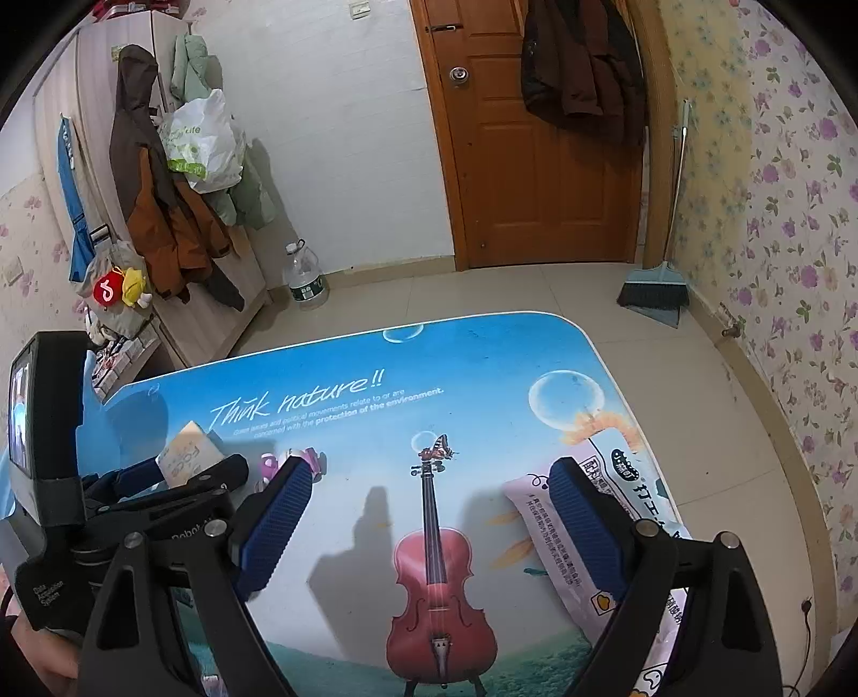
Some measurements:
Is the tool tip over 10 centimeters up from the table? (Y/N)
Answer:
N
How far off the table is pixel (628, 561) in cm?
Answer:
around 7.5 centimeters
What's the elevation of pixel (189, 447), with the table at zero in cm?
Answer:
around 2.3 centimeters
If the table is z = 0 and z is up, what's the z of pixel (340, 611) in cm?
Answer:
around 0.0 centimeters
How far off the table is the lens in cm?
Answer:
around 15.3 centimeters
